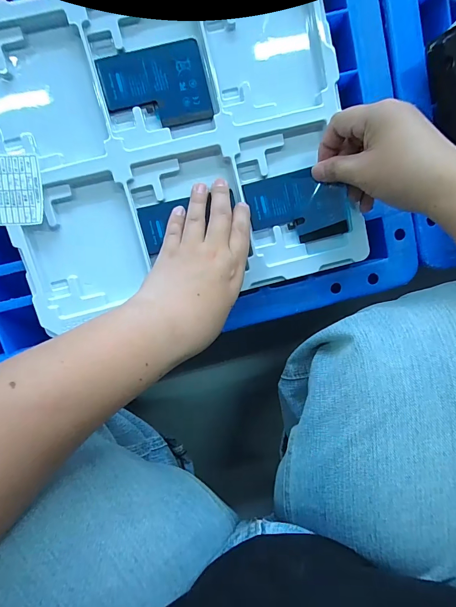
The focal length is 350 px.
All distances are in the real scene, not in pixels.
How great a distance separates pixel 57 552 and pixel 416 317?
0.937ft

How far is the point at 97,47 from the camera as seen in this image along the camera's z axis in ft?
0.954

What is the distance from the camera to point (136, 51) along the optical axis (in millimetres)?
297

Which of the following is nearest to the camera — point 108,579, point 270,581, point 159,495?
point 270,581

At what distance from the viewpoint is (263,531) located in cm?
26.8

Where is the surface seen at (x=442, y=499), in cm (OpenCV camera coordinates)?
(13.9, 12.7, 22.4)

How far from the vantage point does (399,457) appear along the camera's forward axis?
0.235 m

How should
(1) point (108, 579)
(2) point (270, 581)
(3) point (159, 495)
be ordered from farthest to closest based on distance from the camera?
1. (3) point (159, 495)
2. (1) point (108, 579)
3. (2) point (270, 581)

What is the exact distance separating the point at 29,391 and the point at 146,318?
0.072 metres

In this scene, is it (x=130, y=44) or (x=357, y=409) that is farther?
(x=130, y=44)

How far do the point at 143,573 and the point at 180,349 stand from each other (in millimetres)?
159

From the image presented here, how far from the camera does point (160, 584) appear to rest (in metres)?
0.244

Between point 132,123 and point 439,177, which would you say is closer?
point 439,177

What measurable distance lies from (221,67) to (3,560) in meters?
0.391

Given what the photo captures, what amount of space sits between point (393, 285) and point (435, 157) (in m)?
0.153

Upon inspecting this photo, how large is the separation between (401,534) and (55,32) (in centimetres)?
46.8

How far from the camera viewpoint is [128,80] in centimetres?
30.0

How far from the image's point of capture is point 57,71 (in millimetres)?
296

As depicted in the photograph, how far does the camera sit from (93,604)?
0.707 feet

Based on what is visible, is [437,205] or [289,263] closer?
[437,205]

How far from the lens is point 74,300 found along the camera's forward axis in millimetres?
324

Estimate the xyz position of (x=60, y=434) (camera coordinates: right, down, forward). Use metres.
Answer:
(-0.085, 0.066, 0.175)

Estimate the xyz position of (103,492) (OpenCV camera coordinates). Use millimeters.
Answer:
(-86, 129, 237)
